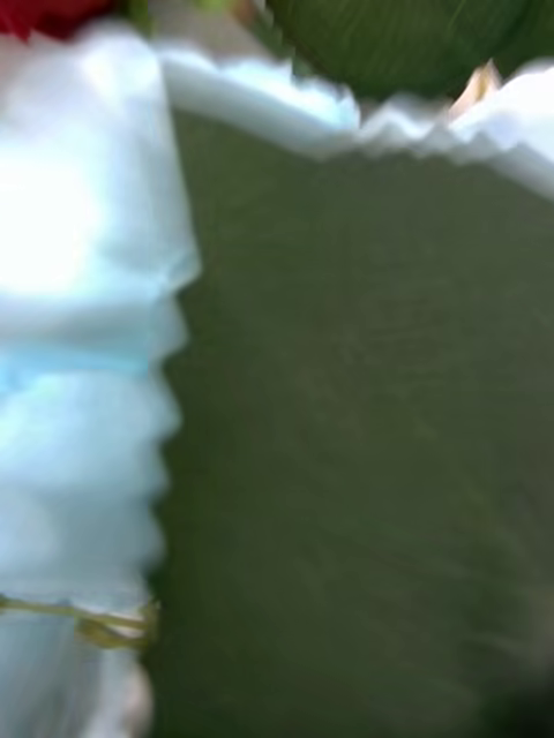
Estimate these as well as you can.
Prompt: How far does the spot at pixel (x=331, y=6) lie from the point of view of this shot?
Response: 109 mm

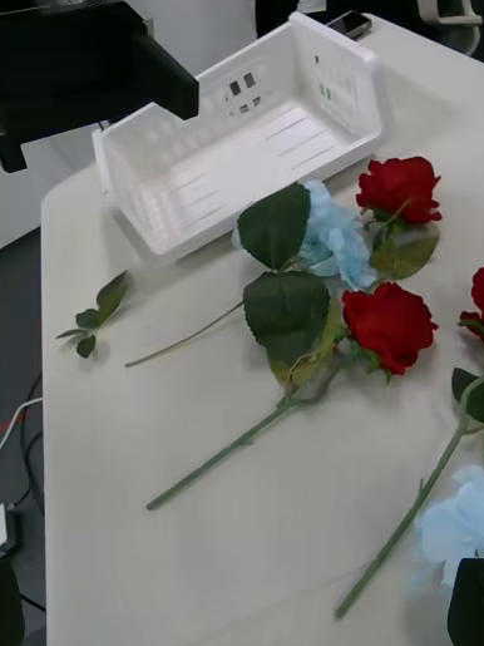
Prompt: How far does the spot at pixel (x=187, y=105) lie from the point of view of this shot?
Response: 273 mm

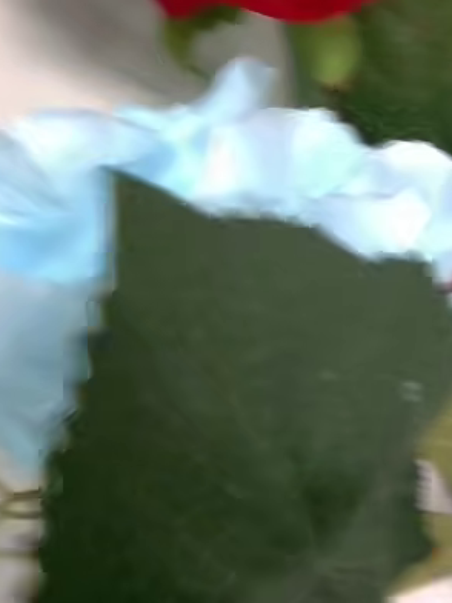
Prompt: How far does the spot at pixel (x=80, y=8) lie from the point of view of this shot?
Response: 140 mm

